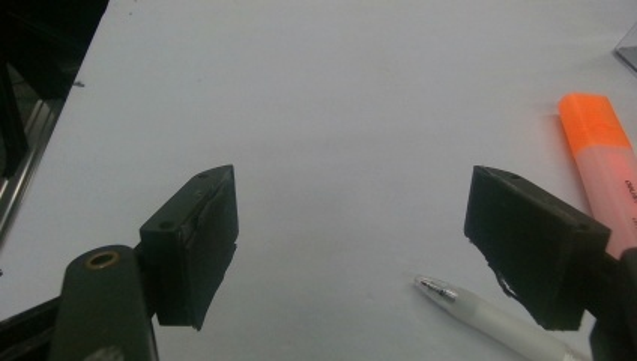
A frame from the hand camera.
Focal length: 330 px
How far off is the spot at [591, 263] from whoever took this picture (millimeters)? about 66mm
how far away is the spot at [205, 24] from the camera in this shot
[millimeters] about 249mm
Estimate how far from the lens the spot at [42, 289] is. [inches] about 5.4in
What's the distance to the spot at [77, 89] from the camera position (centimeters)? about 20.7cm
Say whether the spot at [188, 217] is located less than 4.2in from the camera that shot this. yes
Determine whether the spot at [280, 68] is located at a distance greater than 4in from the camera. yes
